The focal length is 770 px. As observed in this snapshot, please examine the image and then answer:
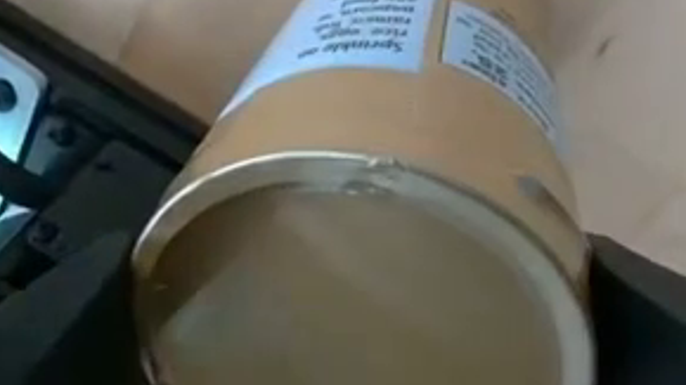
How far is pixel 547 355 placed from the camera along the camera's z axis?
9.2 cm

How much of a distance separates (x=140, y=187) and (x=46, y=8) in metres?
0.062

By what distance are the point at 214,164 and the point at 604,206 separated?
147mm

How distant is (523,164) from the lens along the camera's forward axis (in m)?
0.093

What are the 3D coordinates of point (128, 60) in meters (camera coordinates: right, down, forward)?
(-0.060, -0.037, 0.209)

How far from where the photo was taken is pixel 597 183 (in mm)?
206

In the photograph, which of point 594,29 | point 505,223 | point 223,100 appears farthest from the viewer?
point 223,100

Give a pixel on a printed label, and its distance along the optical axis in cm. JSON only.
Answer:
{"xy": [360, 15], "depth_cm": 11.5}

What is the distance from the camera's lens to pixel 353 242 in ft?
0.295

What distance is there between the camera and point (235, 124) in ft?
0.316

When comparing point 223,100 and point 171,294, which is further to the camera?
point 223,100

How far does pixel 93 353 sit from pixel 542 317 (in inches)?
1.95

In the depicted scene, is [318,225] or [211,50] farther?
[211,50]

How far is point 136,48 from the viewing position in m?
0.206

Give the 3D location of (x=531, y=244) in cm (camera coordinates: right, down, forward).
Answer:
(1.9, 0.5, 8.4)

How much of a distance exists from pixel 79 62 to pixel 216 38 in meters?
0.038

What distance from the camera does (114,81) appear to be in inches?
7.93

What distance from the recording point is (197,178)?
0.285 ft
